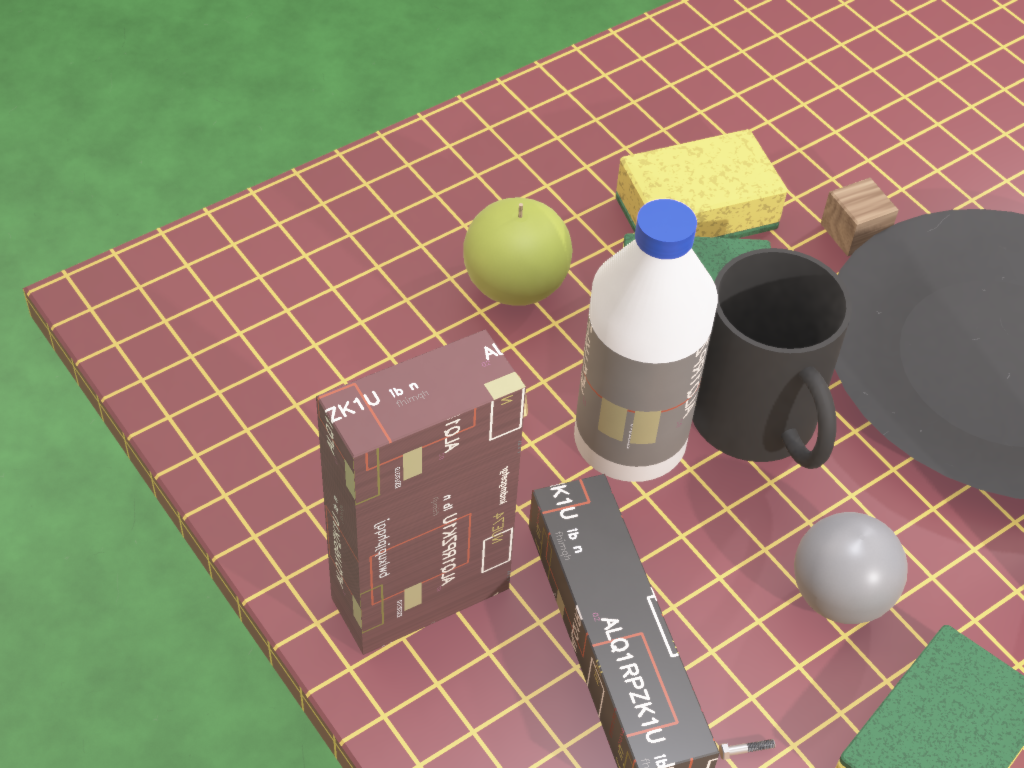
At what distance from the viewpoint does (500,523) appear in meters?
0.852

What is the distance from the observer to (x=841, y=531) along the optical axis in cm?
87.5

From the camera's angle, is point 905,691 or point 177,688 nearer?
point 905,691

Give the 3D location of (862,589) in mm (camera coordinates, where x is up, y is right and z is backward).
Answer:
(-107, 182, -865)

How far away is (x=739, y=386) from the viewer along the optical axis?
926 mm

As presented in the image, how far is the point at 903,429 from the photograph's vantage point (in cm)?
97.3

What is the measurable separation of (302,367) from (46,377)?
2.988 ft

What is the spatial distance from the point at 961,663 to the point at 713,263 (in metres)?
0.287

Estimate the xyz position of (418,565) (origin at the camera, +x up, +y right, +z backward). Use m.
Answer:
(-0.092, -0.047, -0.841)

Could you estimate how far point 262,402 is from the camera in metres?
0.983

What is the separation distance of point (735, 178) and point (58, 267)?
1089 mm

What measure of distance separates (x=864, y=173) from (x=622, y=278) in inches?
13.19

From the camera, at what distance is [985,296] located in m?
1.056

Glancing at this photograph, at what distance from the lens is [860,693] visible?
88.1cm

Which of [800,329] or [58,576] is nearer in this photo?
[800,329]

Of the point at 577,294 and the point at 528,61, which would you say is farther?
the point at 528,61

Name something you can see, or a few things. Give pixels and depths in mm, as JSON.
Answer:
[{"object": "ball", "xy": [850, 568], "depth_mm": 865}, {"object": "bottle", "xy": [645, 348], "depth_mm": 865}]

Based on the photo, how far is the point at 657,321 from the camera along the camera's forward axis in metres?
0.856
